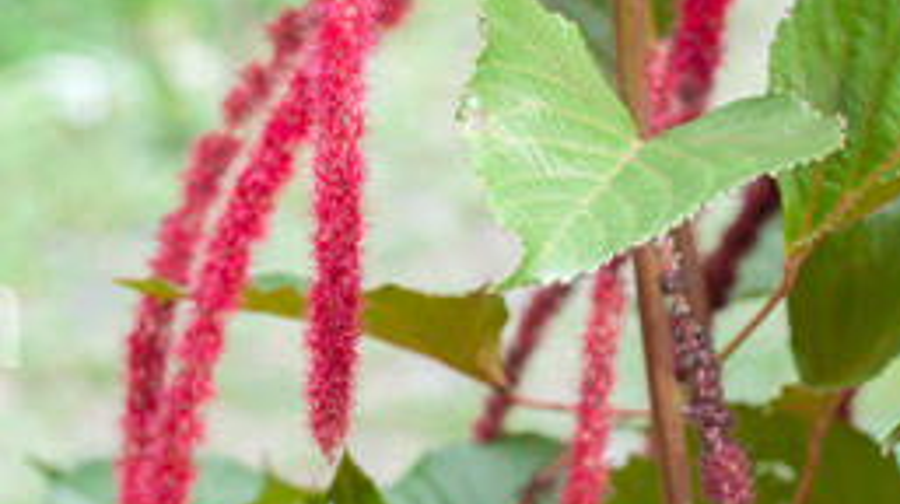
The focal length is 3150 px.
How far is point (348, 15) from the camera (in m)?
0.859
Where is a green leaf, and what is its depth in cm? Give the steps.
Position in the image: (393, 320)
Opposite edges: (127, 281), (499, 337)
Size in pixels = √((499 − 127)² + (337 − 281)²) = 376 px
Real size ≈ 13.3 cm
Depth = focal length × real size / size in pixels = 3150 × 13.3 / 376 = 111.4 cm
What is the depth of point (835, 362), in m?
1.123
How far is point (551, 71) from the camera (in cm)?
92.2
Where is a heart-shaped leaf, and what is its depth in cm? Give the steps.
Position in the image: (597, 145)
Opposite edges: (467, 113), (831, 148)
Size in pixels = √((831 − 467)² + (148 − 113)²) = 366 px
Real size ≈ 10.4 cm
Depth = focal length × real size / size in pixels = 3150 × 10.4 / 366 = 89.5 cm
